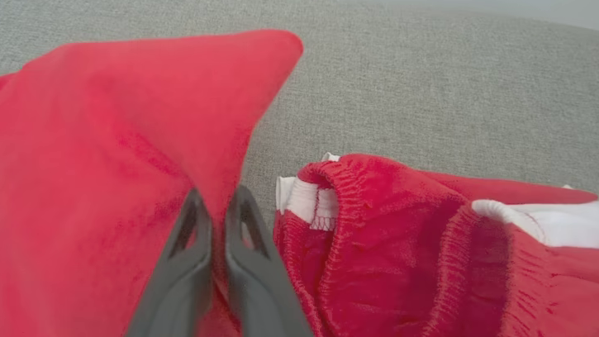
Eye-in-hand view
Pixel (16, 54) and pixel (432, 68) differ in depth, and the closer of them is pixel (16, 54).
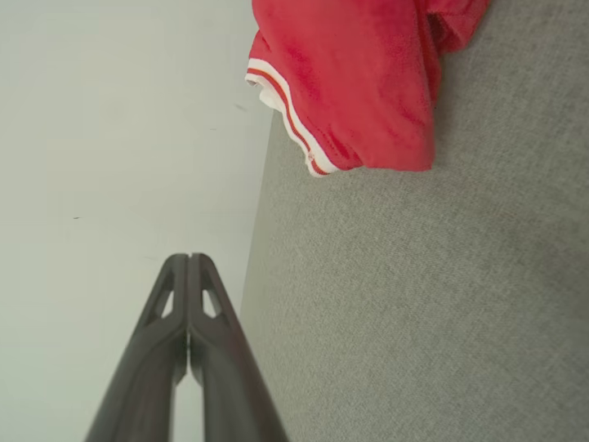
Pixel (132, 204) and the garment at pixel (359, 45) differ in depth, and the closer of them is the garment at pixel (359, 45).
